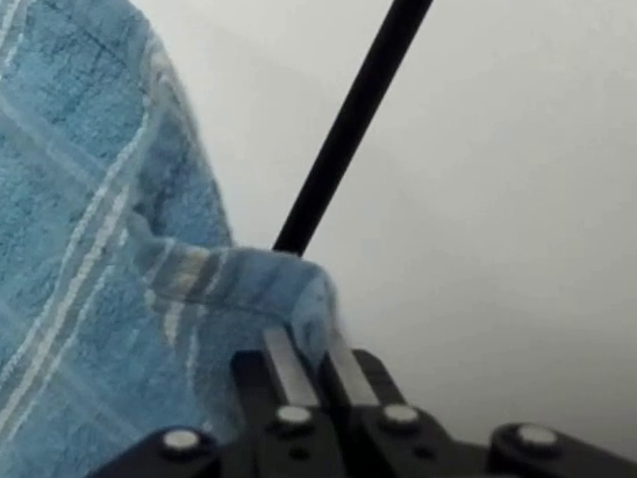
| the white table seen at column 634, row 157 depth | 163 millimetres |
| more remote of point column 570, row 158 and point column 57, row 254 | point column 57, row 254 |
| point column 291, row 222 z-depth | 184 millimetres |
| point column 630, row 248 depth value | 164 millimetres |
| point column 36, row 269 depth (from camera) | 209 millimetres |
